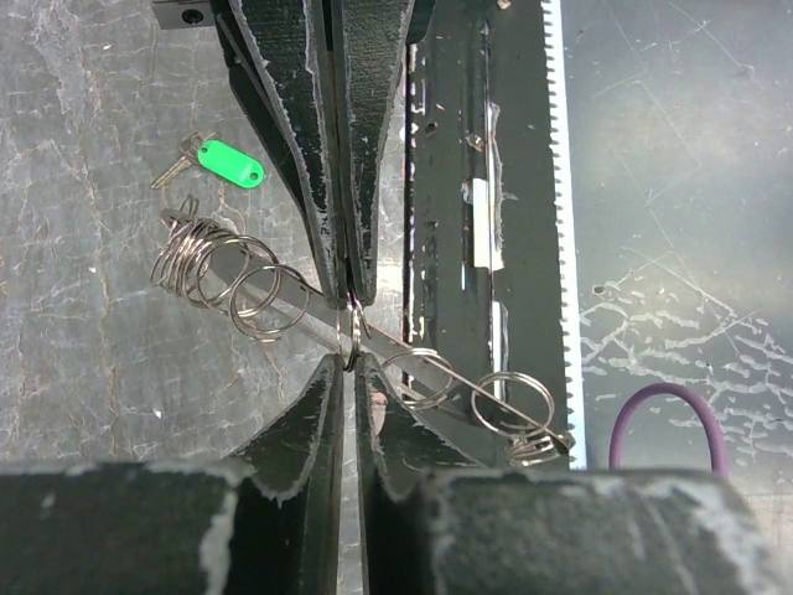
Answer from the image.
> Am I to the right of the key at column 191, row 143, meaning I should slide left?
yes
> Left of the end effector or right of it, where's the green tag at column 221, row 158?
left
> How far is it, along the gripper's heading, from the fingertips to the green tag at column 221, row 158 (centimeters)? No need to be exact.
24
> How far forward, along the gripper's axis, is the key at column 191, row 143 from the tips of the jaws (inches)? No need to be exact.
10
